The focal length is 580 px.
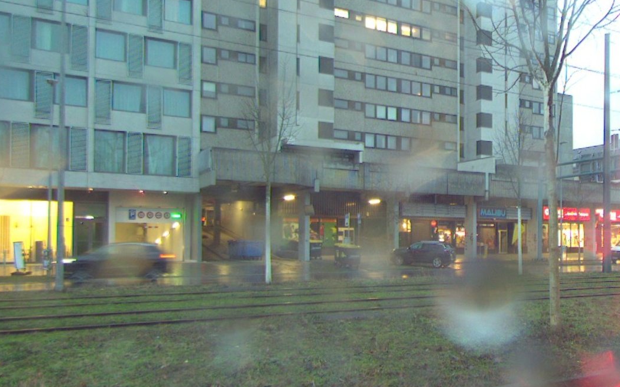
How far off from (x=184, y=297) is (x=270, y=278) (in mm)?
5841

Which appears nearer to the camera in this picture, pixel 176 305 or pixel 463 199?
pixel 176 305

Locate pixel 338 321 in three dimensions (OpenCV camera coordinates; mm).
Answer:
(412, 1760, 8251)

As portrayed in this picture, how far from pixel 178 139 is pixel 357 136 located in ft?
73.0

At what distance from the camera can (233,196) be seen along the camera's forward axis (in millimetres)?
56072

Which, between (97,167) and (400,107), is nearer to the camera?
(97,167)

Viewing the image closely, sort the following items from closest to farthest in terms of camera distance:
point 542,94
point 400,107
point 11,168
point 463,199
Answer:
point 542,94
point 11,168
point 463,199
point 400,107

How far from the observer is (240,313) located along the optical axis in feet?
28.6

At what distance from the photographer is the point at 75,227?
36.8 m

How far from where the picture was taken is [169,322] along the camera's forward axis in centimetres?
848

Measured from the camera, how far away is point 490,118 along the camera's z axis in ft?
194

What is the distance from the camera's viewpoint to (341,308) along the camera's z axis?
9691 mm

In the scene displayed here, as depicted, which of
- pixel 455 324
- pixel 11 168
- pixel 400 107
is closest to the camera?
pixel 455 324

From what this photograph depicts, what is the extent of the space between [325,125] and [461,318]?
43579mm

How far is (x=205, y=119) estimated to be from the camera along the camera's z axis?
165ft

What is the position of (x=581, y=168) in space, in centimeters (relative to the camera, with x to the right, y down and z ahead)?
(1861, -169, 3803)

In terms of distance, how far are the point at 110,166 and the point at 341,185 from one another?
18318 millimetres

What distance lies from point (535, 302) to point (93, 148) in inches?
1209

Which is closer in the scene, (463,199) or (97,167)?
(97,167)

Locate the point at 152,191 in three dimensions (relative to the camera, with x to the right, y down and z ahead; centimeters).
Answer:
(-985, -9, 3861)

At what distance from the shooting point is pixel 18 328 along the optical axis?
8.20 meters

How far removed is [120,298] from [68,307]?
4.01ft

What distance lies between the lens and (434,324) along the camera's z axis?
8.13 meters
